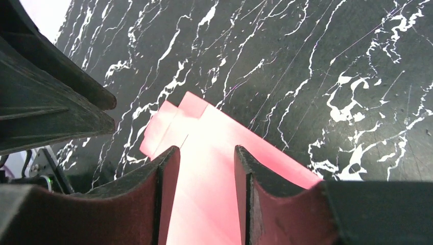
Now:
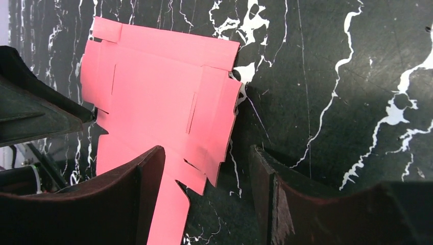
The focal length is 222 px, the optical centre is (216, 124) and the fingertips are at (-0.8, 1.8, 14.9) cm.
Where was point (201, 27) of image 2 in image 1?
[297, 153]
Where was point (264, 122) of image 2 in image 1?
out of view
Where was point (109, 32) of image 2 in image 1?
[190, 105]
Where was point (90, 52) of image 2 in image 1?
[163, 112]
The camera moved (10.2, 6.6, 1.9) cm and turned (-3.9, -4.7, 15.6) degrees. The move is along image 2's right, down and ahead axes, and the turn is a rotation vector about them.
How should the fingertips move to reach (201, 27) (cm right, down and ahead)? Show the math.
Same point in image 1: (297, 153)
Lens distortion: small
Without the rotation = (297, 153) rotated by (3.9, 4.7, -15.6) degrees = (321, 113)
Disparity in x = 321 - 201 = 120 px
Pixels from centre = 321 - 216 = 105 px
Depth = (focal length · move right - pixels from centre · move ahead) / disparity = (222 · 10.2 - 105 · 1.9) / 120 = (2264.4 - 199.5) / 120 = 2064.9 / 120 = 17.2 cm
Right of the camera = (x - centre x) · depth / focal length = (201 - 216) · 17.2 / 222 = -1.2 cm
Down from the camera = (y - centre y) · depth / focal length = (27 - 124) · 17.2 / 222 = -7.5 cm
Offset = (right, down, depth) - fingertips = (-1.2, -7.5, 17.2) - (-0.8, 1.8, 14.9) = (-0.4, -9.3, 2.3) cm
If I closed now, would that point be between the fingertips? no
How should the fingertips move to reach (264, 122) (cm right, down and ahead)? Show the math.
Same point in image 1: out of view, so can't triangulate
Estimated depth ≈ 14.8 cm
Right of the camera = (x - centre x) · depth / focal length = (264 - 216) · 14.8 / 222 = 3.2 cm
Down from the camera = (y - centre y) · depth / focal length = (122 - 124) · 14.8 / 222 = -0.1 cm
Offset = (right, down, depth) - fingertips = (3.2, -0.1, 14.8) - (-0.8, 1.8, 14.9) = (4.0, -1.9, -0.1) cm
If I closed now, would that point be between the fingertips? maybe
